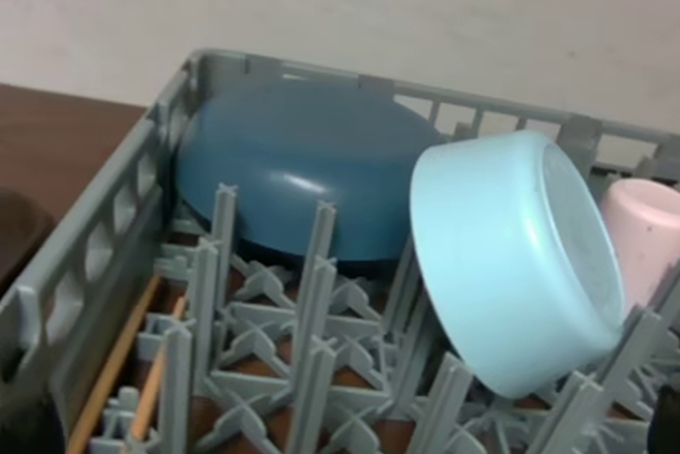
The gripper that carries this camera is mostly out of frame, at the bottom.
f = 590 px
my fingertips and the light-blue cup near x=512, y=245, less than 20 centimetres apart? Reply YES or NO.
YES
